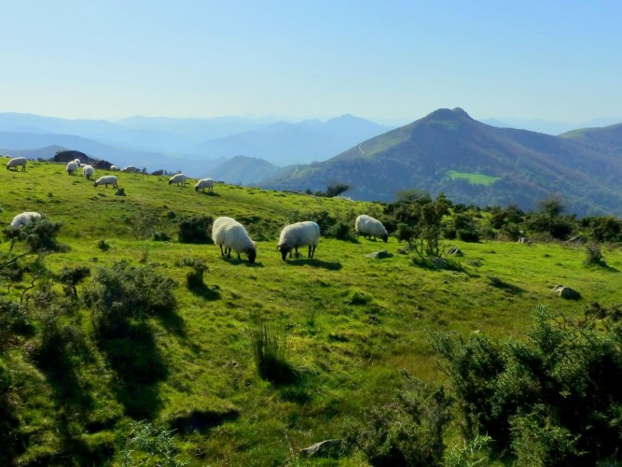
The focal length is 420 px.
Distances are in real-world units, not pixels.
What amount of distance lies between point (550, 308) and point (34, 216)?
2825 cm

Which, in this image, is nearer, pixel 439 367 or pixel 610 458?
pixel 610 458

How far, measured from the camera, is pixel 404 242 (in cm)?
3698

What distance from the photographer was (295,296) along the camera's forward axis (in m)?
17.9

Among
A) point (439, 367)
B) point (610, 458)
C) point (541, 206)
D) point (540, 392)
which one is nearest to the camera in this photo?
point (610, 458)

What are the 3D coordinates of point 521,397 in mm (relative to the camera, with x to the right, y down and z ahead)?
(4137, 3212, 8100)

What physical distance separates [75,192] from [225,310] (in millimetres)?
32633

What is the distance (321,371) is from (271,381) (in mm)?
1648

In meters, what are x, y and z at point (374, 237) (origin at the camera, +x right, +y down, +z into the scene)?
(5.81, 0.39, 38.21)

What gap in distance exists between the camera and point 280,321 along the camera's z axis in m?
15.2

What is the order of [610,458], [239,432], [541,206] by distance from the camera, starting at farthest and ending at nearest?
[541,206]
[239,432]
[610,458]

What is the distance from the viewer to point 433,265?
25828 mm

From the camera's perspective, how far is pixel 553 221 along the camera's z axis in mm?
48592

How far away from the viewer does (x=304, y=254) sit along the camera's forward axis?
27.1 meters

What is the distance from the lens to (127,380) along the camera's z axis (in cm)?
1020

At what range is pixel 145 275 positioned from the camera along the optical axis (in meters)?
14.7

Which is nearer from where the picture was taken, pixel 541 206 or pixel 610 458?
pixel 610 458

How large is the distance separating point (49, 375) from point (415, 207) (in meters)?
41.3

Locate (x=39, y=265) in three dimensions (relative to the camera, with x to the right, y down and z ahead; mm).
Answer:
(-9969, 1188, 15907)

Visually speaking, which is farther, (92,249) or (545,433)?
(92,249)

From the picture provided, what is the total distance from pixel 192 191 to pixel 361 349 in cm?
4267

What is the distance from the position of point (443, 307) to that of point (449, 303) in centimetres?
84

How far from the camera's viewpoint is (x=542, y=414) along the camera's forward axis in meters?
7.67
